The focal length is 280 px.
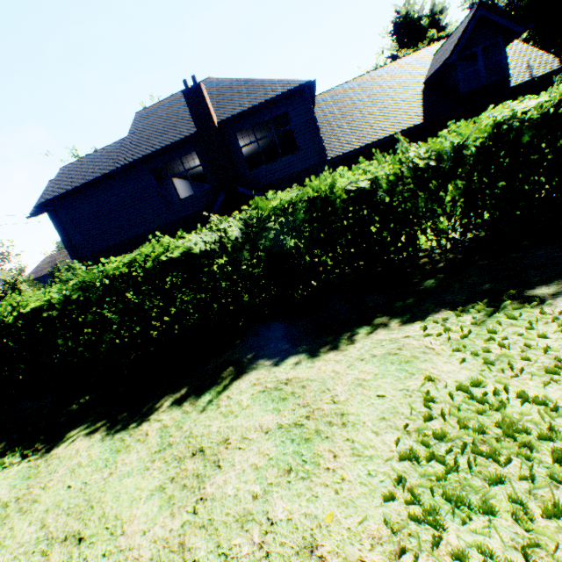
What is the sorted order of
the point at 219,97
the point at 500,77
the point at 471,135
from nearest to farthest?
the point at 471,135, the point at 500,77, the point at 219,97

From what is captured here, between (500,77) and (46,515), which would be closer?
(46,515)

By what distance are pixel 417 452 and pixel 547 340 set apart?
6.42 ft

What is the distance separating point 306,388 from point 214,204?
1271 cm

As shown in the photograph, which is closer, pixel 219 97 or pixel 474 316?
pixel 474 316

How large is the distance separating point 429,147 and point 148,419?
644 centimetres

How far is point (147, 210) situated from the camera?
1555 cm

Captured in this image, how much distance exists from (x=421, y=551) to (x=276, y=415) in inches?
68.1

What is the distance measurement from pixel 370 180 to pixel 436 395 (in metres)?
3.79

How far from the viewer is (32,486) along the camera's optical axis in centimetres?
380

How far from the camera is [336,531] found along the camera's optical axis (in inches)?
71.4

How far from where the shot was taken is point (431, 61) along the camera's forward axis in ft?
50.6

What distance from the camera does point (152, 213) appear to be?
15578 mm

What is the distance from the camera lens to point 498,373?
2.71 m

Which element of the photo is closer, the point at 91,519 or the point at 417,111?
the point at 91,519

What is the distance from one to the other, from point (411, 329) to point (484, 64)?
15452 millimetres

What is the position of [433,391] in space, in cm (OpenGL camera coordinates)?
(142, -102, -261)

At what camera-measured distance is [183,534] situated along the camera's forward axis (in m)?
2.31

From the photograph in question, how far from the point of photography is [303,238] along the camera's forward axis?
5.49m

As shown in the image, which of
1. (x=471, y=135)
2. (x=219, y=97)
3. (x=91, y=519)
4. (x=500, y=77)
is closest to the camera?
(x=91, y=519)

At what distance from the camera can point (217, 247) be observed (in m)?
5.79

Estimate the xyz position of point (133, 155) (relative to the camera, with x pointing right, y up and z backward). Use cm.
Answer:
(-785, 668, -1499)

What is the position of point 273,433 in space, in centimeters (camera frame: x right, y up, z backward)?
(-8, -156, -287)
